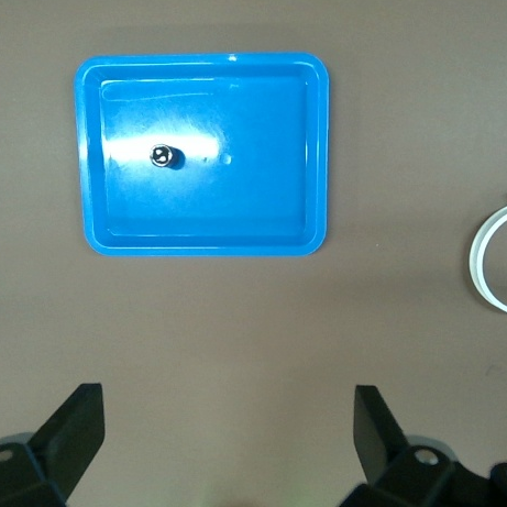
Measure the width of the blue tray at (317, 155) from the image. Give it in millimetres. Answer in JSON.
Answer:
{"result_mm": 334}
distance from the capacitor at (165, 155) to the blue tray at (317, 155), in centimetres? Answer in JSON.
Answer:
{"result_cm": 19.9}
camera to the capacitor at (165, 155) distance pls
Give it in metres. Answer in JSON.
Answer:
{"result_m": 0.551}
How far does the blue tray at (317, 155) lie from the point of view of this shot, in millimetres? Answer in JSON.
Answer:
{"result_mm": 566}
